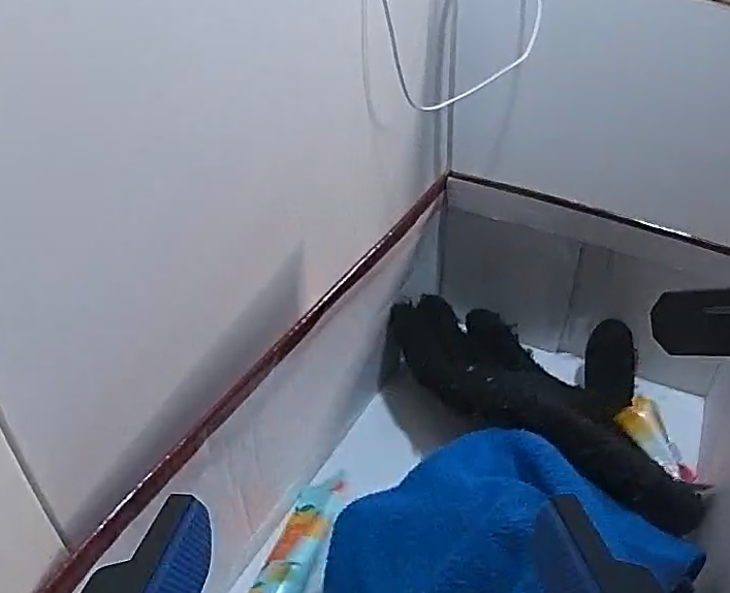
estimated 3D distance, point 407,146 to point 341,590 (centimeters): 45.3
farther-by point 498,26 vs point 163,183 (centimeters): 41.5
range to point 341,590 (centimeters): 19.9
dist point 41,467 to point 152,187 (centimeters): 9.2
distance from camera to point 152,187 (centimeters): 19.3
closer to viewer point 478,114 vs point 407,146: point 407,146
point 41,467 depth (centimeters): 15.6
